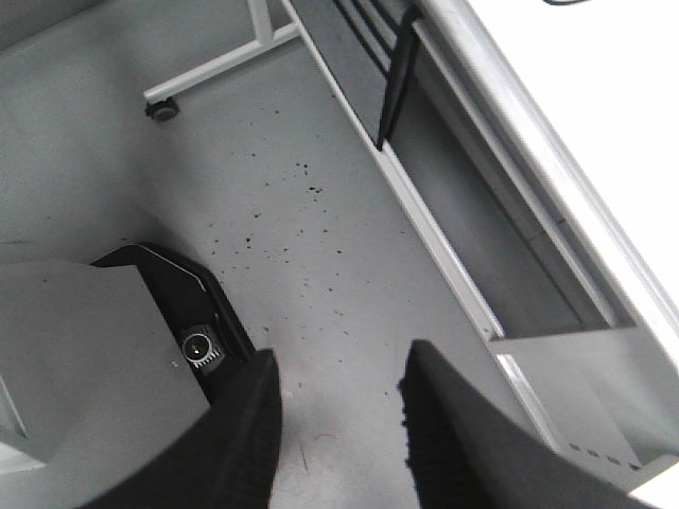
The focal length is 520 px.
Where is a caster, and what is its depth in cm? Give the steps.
Pixel: (163, 110)
Opposite edges: (147, 115), (178, 106)
Span in the image = sqrt((178 - 147)**2 + (115 - 106)**2) = 32 px
Physical span ~ 6.7 cm
Depth = focal length * physical span / span in the image = 520 * 6.7 / 32 = 108.9 cm
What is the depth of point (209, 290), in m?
1.003
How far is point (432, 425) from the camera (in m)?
0.092
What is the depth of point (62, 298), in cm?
69.9
